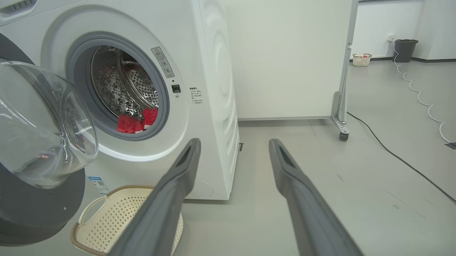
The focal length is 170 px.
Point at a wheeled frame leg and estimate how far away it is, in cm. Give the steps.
Location: (344, 133)
Endpoints: (333, 96), (343, 140)
Apparent size = sqrt((343 - 333)^2 + (140 - 96)^2) = 45 px
True size ≈ 25.2 cm
Distance from the camera = focal length * true size / apparent size = 170 * 25.2 / 45 = 95.2 cm
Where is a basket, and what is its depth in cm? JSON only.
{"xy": [95, 234], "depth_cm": 53.0}
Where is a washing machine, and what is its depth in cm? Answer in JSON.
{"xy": [138, 51], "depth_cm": 42.8}
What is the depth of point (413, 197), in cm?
57.5
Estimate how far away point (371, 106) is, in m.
1.25
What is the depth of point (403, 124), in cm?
98.4
